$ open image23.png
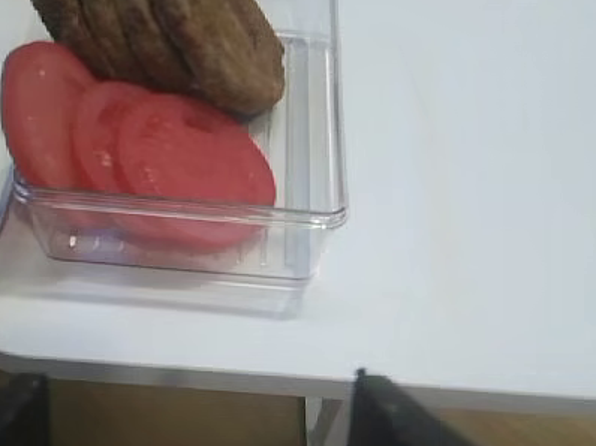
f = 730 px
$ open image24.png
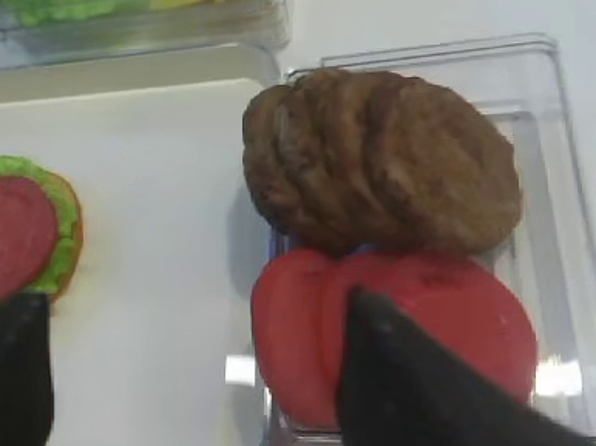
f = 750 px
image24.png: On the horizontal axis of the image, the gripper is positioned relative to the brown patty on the left.
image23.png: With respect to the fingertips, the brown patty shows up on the left side of the frame.
